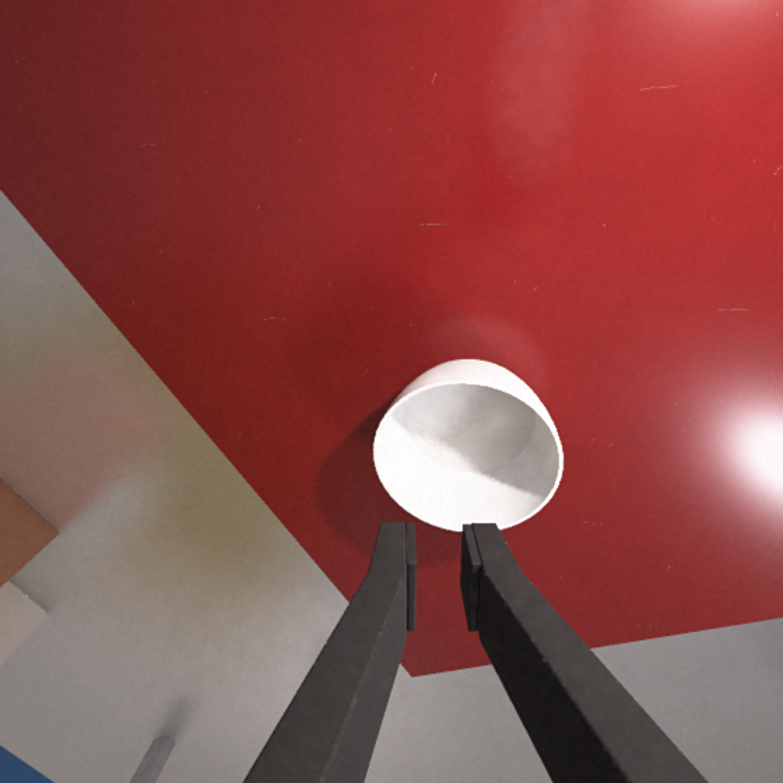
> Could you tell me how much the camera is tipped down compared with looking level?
59 degrees.
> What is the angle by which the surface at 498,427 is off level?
0 degrees.
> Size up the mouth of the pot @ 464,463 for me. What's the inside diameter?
14.5 cm.
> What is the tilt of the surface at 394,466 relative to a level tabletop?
80 degrees.
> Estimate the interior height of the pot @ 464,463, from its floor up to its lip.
6.5 cm.
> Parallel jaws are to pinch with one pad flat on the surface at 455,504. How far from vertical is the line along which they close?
80 degrees.
